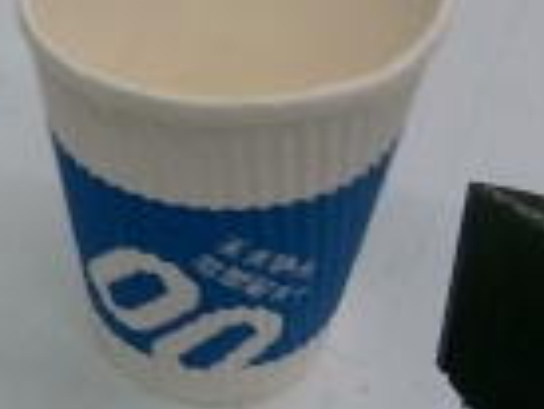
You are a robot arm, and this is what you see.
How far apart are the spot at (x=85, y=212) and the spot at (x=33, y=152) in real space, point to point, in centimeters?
10.3

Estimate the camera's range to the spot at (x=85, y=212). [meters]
0.165

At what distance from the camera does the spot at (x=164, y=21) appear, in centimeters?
19.2

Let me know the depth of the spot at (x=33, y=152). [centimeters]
26.0

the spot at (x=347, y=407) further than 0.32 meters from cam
No.

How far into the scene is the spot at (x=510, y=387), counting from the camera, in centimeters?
10.4

